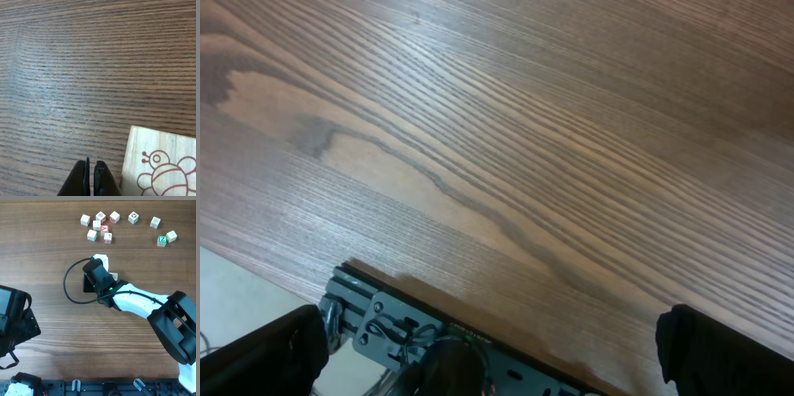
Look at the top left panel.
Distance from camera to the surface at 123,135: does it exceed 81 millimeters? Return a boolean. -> true
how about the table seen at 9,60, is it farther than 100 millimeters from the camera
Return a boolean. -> true
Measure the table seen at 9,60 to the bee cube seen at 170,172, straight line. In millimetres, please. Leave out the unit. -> 118
